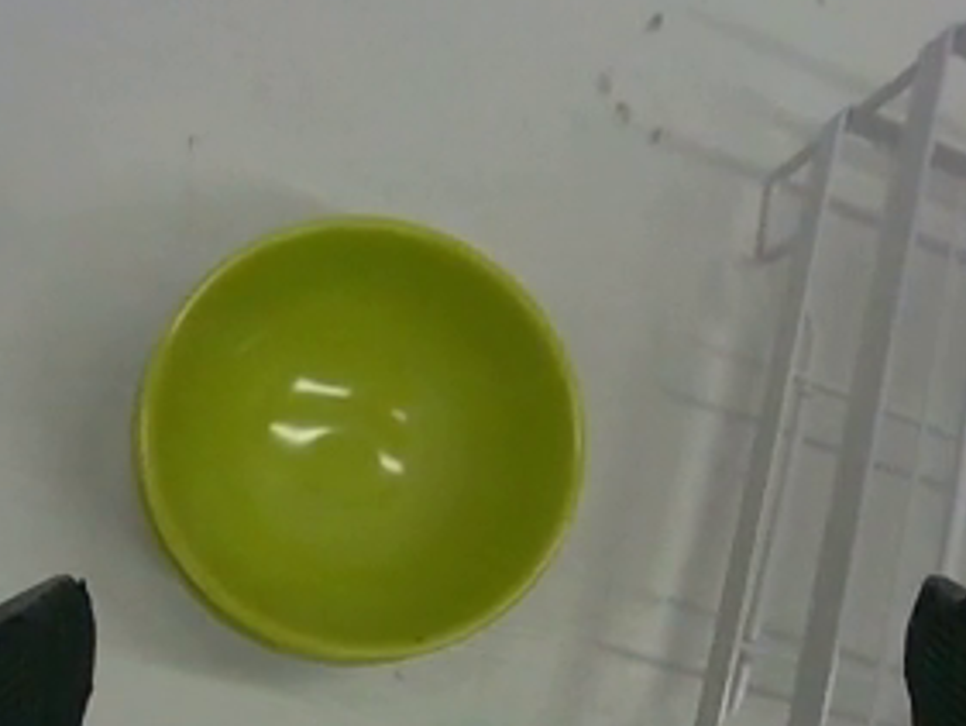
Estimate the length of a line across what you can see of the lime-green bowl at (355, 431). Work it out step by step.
Actual size ≈ 11.1 cm
Opposite edges: (135, 440), (579, 440)
Size in the image = 579 − 135 = 444 px
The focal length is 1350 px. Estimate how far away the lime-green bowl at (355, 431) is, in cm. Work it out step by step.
Distance = focal length × actual size / size in the image = 1350 × 11.1 / 444 = 33.8 cm
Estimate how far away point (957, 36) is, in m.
0.369
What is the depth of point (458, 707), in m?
0.397
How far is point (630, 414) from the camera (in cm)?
43.4
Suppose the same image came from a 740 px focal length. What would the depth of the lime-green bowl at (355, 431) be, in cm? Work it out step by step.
Distance = focal length × actual size / size in the image = 740 × 11.1 / 444 = 18.5 cm
